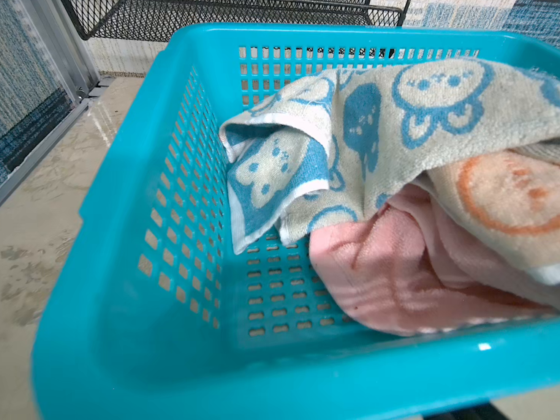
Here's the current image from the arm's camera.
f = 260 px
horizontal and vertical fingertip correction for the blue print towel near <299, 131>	right by 0.3 inches, up by 1.5 inches
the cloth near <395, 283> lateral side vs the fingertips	right
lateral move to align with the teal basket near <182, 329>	left by 1.8 inches
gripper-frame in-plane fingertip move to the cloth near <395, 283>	right by 2.7 inches, down by 1.6 inches
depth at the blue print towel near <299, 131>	7.2 inches
